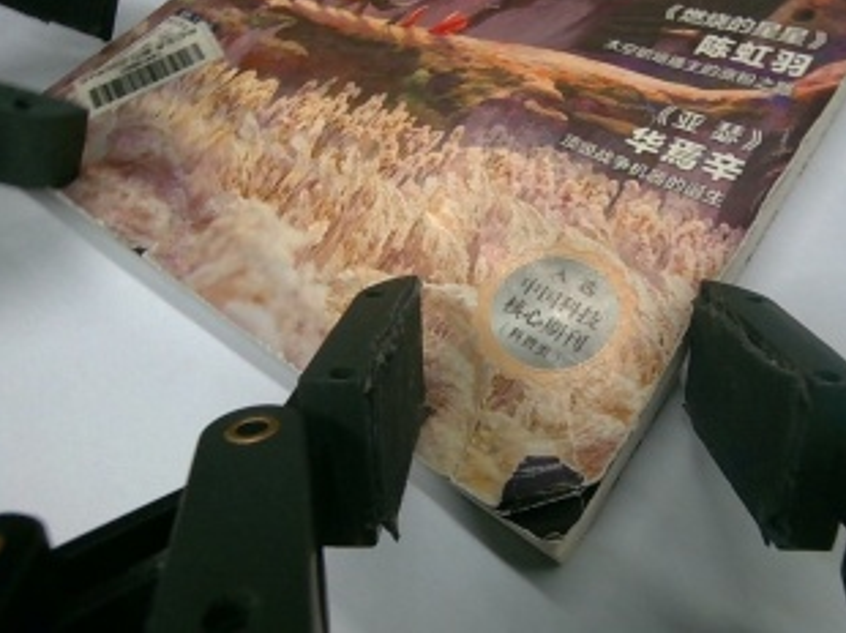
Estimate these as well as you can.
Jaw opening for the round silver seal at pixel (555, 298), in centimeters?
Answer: 2 cm
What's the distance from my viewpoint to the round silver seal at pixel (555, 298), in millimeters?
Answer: 101 mm
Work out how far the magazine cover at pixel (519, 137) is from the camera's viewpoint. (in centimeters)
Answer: 12 cm
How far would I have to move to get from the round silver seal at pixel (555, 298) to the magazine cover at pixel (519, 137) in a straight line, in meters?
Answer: 0.04 m
